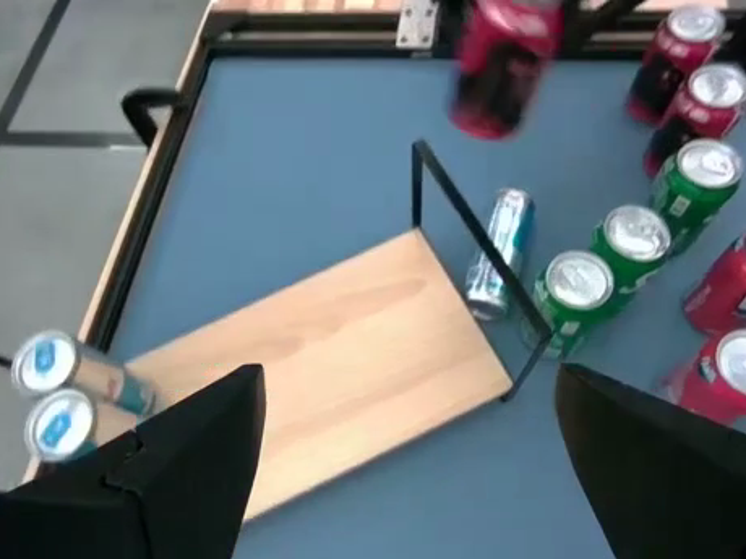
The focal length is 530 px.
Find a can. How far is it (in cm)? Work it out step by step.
Pixel: (501, 68)
Endpoints: (458, 60), (540, 72)
Span in pixels = √((540 − 458)² + (72 − 60)²) = 83 px
Actual span ≈ 6.3 cm
Depth = focal length × actual span ÷ span in pixels = 530 × 6.3 ÷ 83 = 40.2 cm
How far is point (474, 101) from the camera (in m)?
0.414
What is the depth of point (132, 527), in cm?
5.8
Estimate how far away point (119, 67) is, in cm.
192.4
